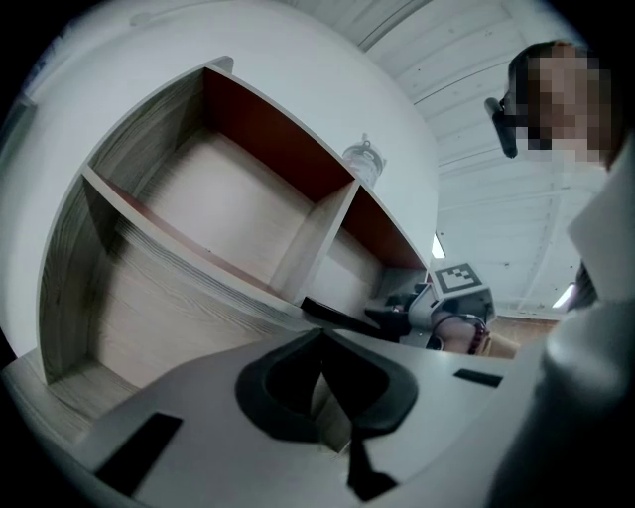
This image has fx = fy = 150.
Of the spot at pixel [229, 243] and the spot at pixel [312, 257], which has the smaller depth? the spot at pixel [312, 257]
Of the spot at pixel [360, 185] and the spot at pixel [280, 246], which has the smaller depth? the spot at pixel [360, 185]
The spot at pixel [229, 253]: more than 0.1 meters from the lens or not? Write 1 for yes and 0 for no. 1
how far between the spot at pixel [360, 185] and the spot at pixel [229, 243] 0.241 meters
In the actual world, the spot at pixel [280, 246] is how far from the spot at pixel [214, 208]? 0.139 meters
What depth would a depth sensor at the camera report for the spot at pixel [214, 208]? 0.225 meters
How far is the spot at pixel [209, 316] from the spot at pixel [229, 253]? 0.115 meters
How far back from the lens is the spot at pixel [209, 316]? 0.215 meters
